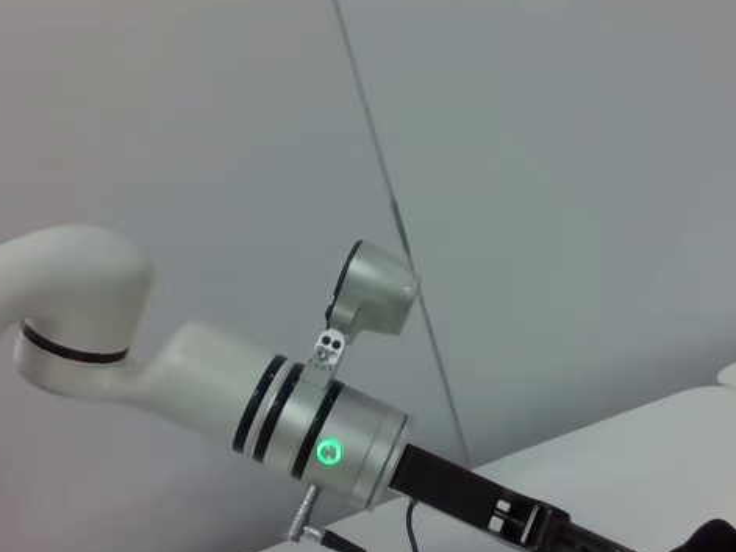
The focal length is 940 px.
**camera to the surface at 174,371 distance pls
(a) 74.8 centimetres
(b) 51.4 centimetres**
b

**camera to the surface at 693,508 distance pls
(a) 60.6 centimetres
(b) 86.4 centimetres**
a

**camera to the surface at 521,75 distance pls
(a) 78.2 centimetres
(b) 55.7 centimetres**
a

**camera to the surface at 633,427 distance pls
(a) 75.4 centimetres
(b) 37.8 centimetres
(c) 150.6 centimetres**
a

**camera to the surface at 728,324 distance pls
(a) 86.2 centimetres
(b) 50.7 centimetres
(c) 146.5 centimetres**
a

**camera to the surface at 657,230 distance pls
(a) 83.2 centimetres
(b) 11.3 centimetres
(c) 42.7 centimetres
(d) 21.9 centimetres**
a

